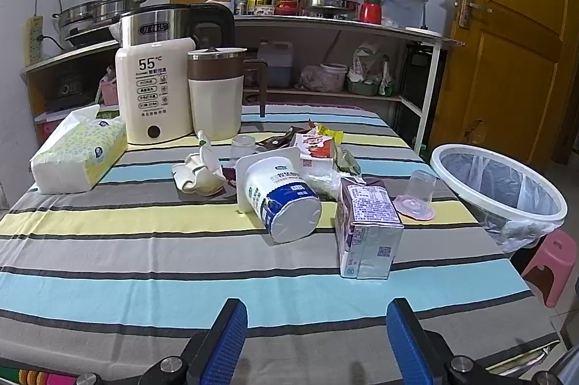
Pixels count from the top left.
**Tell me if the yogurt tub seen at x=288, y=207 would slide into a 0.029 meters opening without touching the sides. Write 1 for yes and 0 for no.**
0

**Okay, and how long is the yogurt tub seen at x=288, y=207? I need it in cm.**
8 centimeters

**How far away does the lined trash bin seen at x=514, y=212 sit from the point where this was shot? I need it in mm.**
325 millimeters

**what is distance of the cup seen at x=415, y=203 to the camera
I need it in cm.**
31 centimeters

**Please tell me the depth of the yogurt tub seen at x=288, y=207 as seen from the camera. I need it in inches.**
9 inches

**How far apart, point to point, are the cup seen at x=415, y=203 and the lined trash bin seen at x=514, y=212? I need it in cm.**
14 centimeters

